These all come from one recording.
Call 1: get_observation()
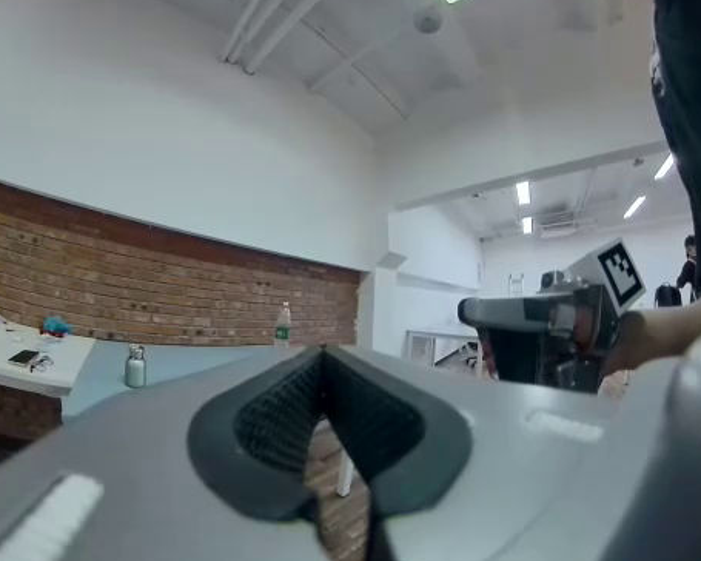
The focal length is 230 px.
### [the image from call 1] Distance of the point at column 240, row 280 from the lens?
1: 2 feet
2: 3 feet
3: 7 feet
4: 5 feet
4: 5 feet

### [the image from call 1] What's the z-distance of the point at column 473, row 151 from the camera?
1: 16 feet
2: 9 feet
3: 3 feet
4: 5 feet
4: 5 feet

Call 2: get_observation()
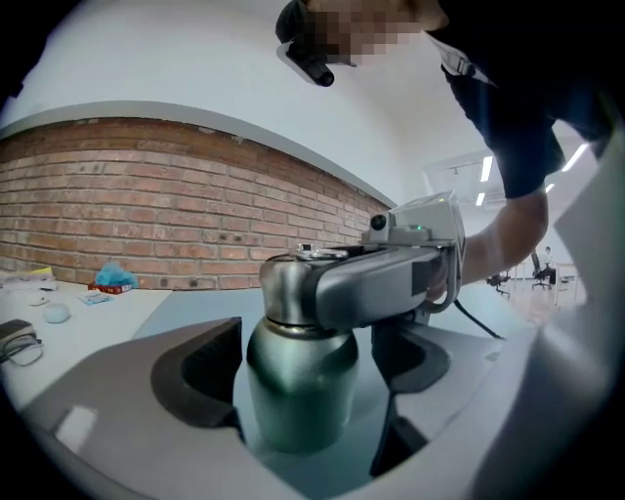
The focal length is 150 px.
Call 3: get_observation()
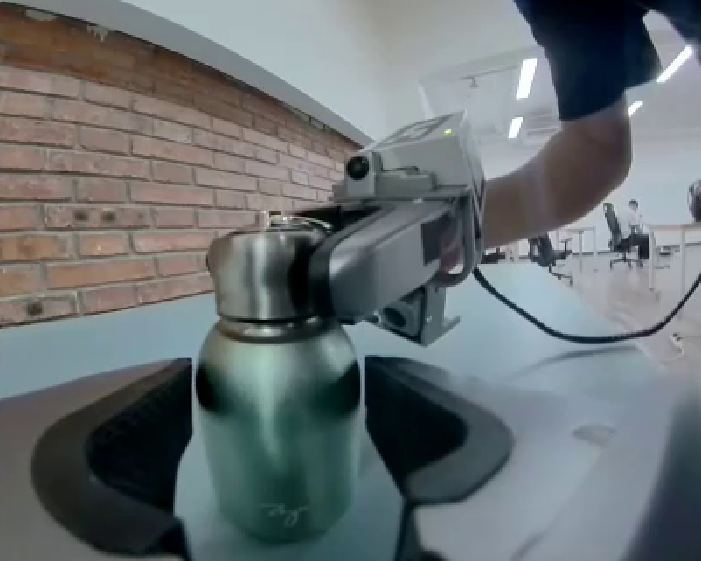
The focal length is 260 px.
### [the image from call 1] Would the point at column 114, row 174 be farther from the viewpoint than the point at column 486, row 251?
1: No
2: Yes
1: No

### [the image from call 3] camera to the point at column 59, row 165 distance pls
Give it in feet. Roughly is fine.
1 foot

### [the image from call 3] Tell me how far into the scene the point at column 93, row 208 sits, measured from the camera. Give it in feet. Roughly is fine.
1 foot

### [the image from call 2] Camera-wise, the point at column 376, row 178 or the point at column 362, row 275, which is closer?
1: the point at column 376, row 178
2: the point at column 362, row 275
2: the point at column 362, row 275

